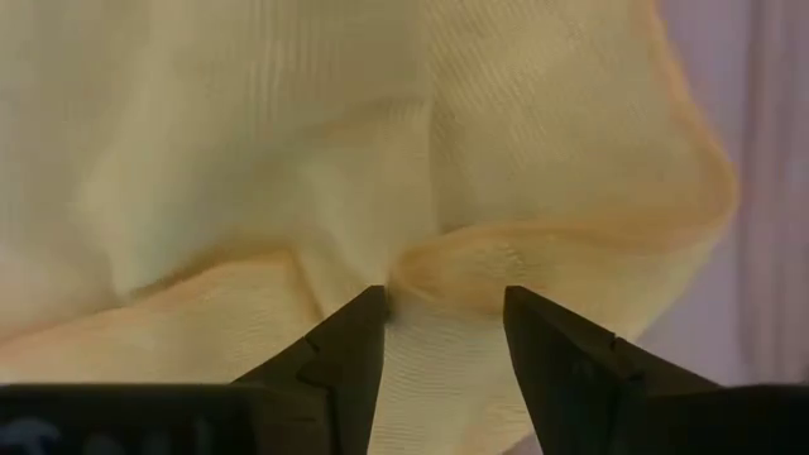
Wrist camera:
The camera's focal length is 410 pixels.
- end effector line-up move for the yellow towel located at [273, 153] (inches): 2 left, 1 up
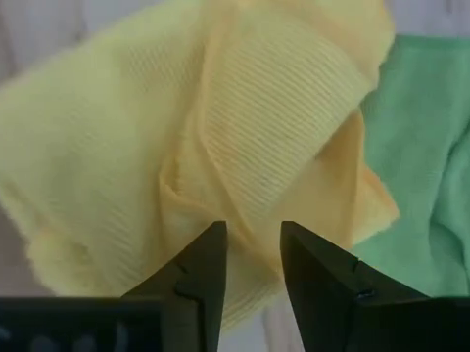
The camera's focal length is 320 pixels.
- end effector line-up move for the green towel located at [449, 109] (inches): 4 right, 1 up
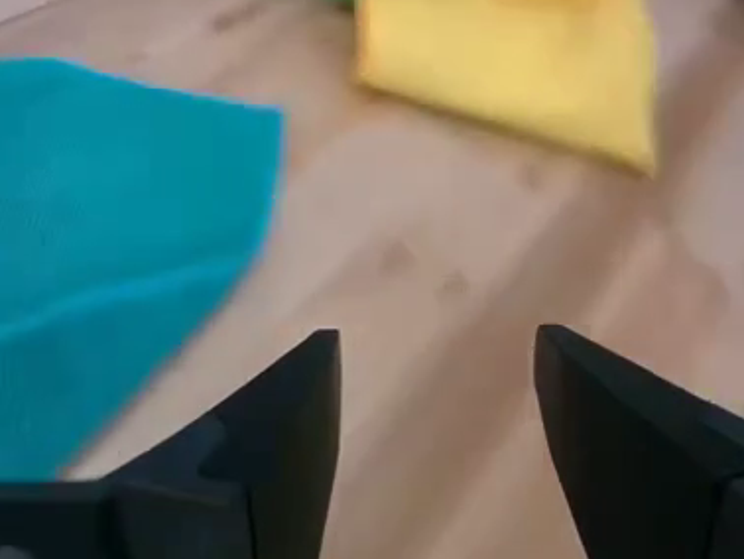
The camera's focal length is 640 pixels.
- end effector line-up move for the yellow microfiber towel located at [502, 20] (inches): 2 right, 2 up
